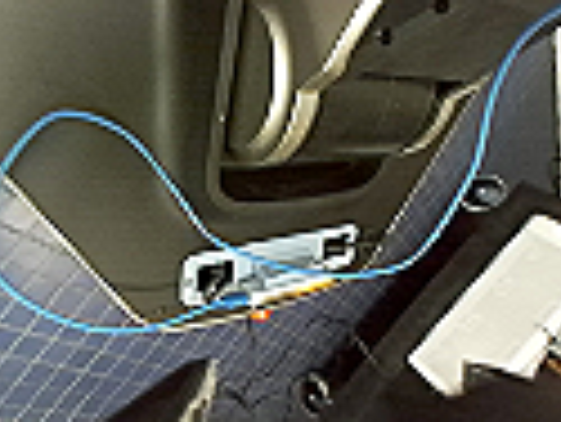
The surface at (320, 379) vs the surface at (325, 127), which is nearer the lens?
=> the surface at (325, 127)
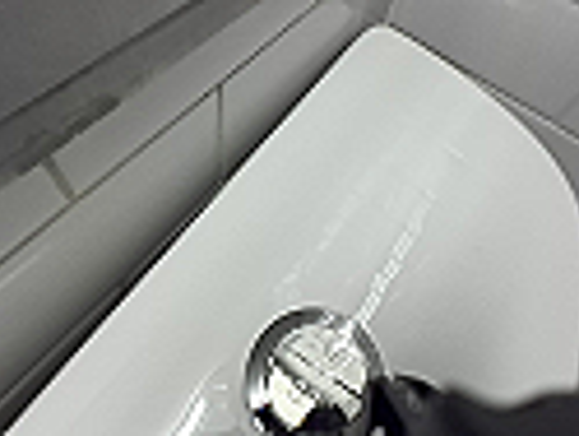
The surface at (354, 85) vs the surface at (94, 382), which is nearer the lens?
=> the surface at (94, 382)
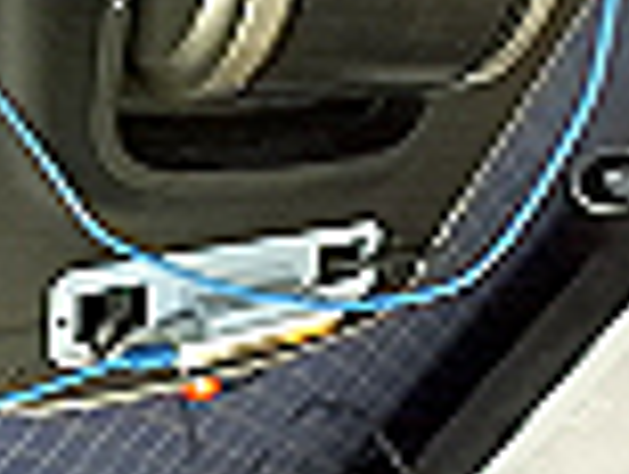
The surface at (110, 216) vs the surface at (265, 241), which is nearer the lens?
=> the surface at (110, 216)
